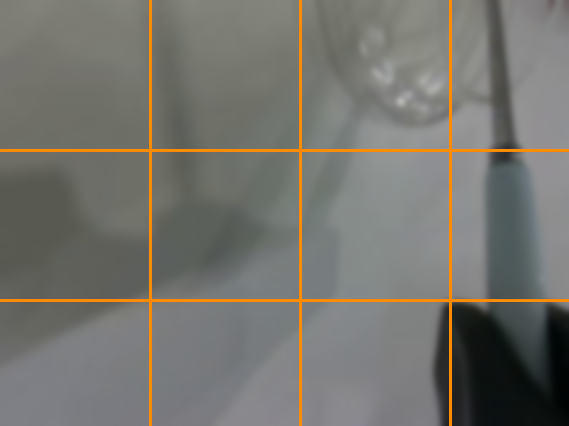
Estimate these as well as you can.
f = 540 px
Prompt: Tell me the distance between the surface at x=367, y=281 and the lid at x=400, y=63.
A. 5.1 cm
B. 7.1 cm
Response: B

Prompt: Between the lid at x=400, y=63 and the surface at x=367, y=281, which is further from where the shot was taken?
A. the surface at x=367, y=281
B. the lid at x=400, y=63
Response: A

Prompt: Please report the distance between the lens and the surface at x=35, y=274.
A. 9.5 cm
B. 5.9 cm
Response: A

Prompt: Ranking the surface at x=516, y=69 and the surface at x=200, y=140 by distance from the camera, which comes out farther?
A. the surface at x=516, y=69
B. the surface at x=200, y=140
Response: A

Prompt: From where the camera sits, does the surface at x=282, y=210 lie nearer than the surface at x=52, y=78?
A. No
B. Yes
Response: A

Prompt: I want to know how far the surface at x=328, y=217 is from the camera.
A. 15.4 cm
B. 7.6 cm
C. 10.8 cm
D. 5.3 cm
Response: A

